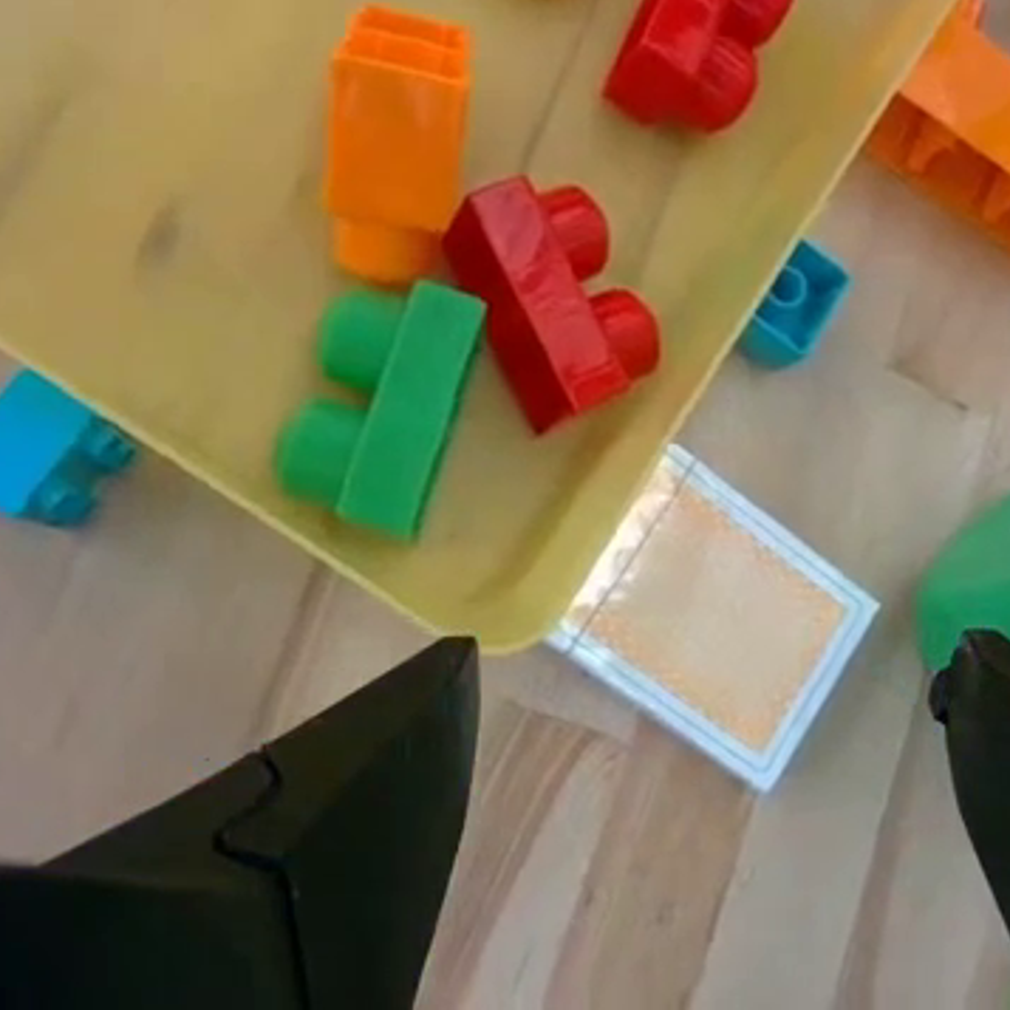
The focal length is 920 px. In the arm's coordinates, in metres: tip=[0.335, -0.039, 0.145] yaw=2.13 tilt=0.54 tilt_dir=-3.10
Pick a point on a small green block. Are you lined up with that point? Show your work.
Small green block: at (363, 454)
Spot straight below the gripper: (552, 645)
Offset right in the picture ≈ -0.041 m
Offset up in the picture ≈ 0.046 m
Picture right, in the arm's axes = (cos(yaw), sin(yaw)) = (cos(2.13), sin(2.13)) = (-0.531, 0.848)
Picture up, in the arm's axes = (-sin(yaw), cos(yaw)) = (-0.848, -0.531)
Move = offset right × picture right + offset up × picture up = -0.041 × (-0.531, 0.848) + 0.046 × (-0.848, -0.531) = (-0.017, -0.059) m
Goal = tip + move = (0.335, -0.039) + (-0.017, -0.059) = (0.318, -0.098) m
Length of the move = √((-0.017)² + (-0.059)²) = 0.061 m
Lined up (within 0.02 m)? 0.061 ≥ 0.02, so no
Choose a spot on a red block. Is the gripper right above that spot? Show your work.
Red block: at (524, 244)
Spot straight below the gripper: (552, 645)
Offset right in the picture ≈ -0.002 m
Offset up in the picture ≈ 0.102 m
Picture right, in the arm's axes = (cos(yaw), sin(yaw)) = (cos(2.13), sin(2.13)) = (-0.531, 0.848)
Picture up, in the arm's axes = (-sin(yaw), cos(yaw)) = (-0.848, -0.531)
Move = offset right × picture right + offset up × picture up = -0.002 × (-0.531, 0.848) + 0.102 × (-0.848, -0.531) = (-0.085, -0.056) m
Goal = tip + move = (0.335, -0.039) + (-0.085, -0.056) = (0.250, -0.095) m
Length of the move = √((-0.085)² + (-0.056)²) = 0.102 m
Lined up (within 0.02 m)? 0.102 ≥ 0.02, so no
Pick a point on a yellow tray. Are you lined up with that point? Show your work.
Yellow tray: at (41, 145)
Spot straight below the gripper: (552, 645)
Offset right in the picture ≈ -0.126 m
Offset up in the picture ≈ 0.129 m
Picture right, in the arm's axes = (cos(yaw), sin(yaw)) = (cos(2.13), sin(2.13)) = (-0.531, 0.848)
Picture up, in the arm's axes = (-sin(yaw), cos(yaw)) = (-0.848, -0.531)
Move = offset right × picture right + offset up × picture up = -0.126 × (-0.531, 0.848) + 0.129 × (-0.848, -0.531) = (-0.042, -0.175) m
Goal = tip + move = (0.335, -0.039) + (-0.042, -0.175) = (0.293, -0.214) m
Length of the move = √((-0.042)² + (-0.175)²) = 0.180 m
Lined up (within 0.02 m)? 0.180 ≥ 0.02, so no
